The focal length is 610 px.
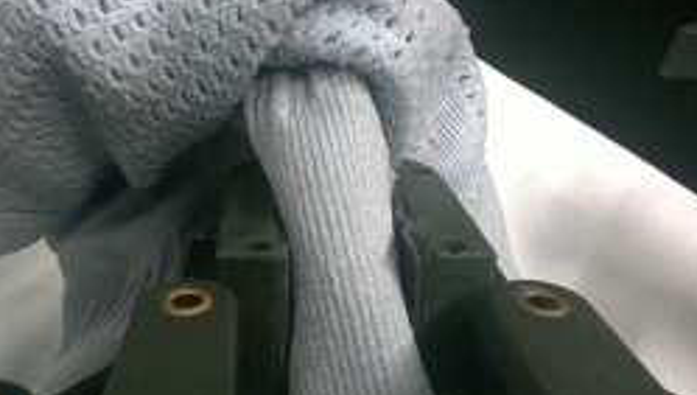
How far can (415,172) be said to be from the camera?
0.332 feet

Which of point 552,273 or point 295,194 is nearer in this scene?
point 295,194

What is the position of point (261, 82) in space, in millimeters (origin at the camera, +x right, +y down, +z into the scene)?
(-13, -17, 87)

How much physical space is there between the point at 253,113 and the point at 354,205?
0.020 metres

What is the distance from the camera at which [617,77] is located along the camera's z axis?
798 millimetres

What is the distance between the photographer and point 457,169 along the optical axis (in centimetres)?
11.7

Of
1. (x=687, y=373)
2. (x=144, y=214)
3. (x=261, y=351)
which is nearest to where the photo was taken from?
(x=261, y=351)

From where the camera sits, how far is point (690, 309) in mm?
382

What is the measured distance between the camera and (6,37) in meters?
0.077

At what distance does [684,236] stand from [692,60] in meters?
0.165

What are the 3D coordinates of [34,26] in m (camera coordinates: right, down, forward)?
(-0.042, -0.023, 0.077)

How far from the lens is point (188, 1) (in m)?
0.080

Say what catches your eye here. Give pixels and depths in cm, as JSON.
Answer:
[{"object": "grey cloth", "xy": [99, 63], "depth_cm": 7.9}]

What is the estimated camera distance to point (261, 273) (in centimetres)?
7.5

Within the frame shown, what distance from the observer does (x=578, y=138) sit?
0.468m

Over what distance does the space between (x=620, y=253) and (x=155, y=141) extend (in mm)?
364

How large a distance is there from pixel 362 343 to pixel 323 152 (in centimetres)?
2.6

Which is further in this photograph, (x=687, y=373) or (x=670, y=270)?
(x=670, y=270)
